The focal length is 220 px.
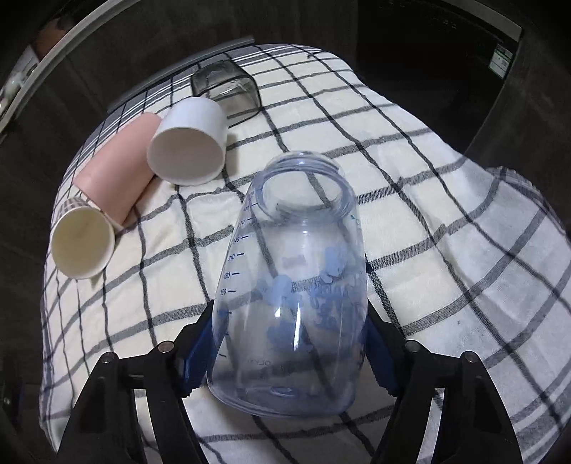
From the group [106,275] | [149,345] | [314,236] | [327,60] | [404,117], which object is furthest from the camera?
[327,60]

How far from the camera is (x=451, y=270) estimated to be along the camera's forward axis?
13.0 cm

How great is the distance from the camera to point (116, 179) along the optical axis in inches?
5.71

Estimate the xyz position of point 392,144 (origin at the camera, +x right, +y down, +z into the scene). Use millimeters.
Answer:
(100, -98, 181)

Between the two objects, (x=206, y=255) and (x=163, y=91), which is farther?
(x=163, y=91)

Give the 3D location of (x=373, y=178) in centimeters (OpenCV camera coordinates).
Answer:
(7.0, -5.6, 16.9)

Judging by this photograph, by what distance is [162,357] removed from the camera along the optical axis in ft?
0.211

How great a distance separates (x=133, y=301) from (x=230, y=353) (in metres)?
0.135

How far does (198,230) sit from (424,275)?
17.6cm

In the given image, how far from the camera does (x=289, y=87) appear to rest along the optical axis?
0.232 metres

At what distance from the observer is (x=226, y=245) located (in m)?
0.160

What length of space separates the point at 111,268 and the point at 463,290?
0.309m

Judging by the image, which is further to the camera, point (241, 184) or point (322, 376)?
point (241, 184)

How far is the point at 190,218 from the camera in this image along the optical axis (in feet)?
0.567

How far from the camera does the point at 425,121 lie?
7.82 inches

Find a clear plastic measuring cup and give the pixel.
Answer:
[289, 271]

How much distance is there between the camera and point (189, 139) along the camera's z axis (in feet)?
0.459

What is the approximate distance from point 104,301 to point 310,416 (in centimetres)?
21.0
